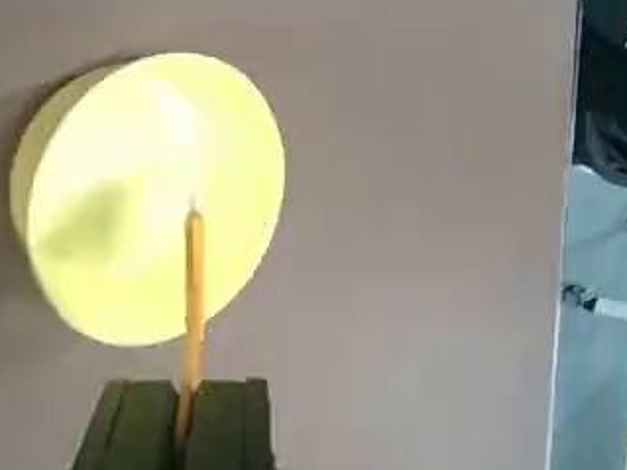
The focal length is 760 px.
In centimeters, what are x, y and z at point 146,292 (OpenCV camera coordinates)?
(-7.3, 2.5, 33.0)

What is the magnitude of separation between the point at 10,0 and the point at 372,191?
24.3 cm

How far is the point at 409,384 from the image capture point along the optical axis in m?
0.547

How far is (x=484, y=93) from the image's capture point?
0.501m

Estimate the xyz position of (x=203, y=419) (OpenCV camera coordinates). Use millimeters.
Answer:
(-19, 31, 129)

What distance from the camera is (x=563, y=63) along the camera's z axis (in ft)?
1.835

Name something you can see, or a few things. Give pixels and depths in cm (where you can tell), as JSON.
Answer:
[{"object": "yellow bowl", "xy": [118, 177], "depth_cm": 32.3}, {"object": "brush", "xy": [193, 288]}]

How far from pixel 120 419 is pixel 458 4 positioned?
38.8 centimetres

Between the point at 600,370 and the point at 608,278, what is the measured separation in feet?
1.222

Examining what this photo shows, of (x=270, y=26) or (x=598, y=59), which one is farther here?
(x=598, y=59)

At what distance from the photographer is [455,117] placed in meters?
0.487

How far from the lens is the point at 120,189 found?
0.325 metres

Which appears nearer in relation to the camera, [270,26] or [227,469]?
[227,469]

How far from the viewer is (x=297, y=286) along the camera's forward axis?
43.1 cm

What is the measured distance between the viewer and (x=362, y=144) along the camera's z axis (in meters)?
0.434

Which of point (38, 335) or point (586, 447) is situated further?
point (586, 447)

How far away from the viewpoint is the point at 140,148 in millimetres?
326

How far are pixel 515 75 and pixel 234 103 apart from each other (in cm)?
27.2
